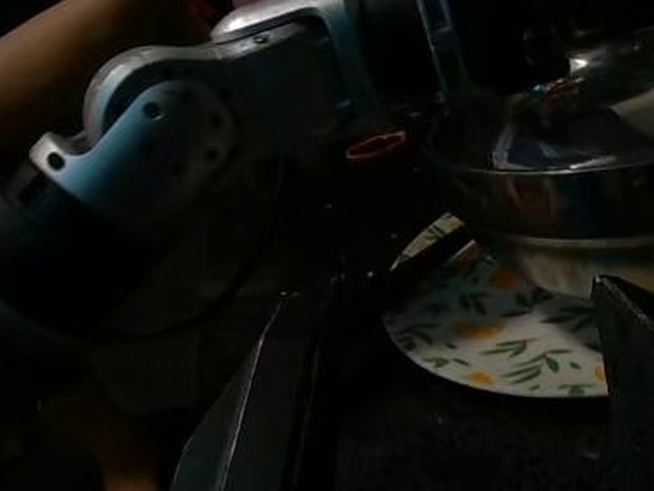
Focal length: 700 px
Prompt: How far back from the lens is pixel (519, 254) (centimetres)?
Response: 21.6

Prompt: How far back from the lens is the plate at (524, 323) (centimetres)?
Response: 24.9

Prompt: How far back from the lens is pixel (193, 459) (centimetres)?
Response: 7.4

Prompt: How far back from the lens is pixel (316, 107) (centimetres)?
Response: 24.2

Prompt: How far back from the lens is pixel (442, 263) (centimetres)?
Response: 30.8

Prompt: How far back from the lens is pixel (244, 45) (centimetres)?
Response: 23.4

